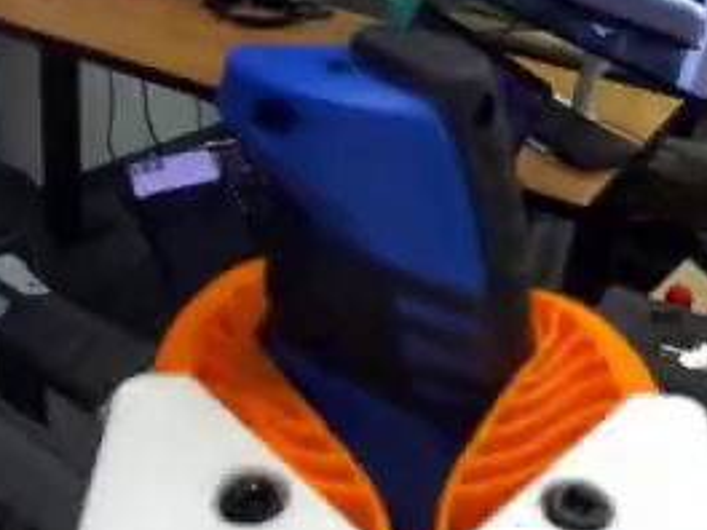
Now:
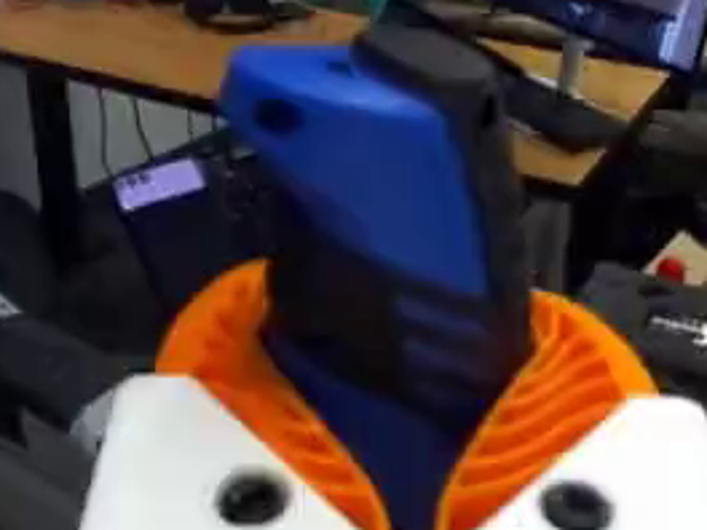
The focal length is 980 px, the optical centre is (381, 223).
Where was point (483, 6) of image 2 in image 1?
[504, 20]
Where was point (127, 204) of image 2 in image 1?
[141, 190]
